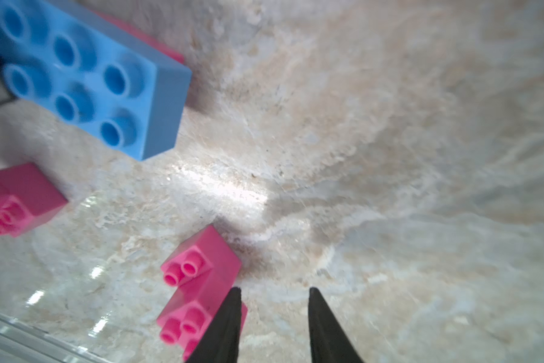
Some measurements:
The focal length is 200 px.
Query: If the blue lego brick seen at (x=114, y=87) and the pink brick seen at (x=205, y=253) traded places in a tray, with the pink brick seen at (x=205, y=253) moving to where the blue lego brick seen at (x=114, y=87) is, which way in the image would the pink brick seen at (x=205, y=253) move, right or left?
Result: left
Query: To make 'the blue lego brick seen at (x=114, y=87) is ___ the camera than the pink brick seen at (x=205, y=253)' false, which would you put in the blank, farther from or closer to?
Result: farther from
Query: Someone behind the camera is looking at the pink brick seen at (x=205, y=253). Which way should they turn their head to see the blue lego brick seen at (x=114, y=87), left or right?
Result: left
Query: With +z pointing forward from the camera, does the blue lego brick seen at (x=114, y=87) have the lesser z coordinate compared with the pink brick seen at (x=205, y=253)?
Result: yes
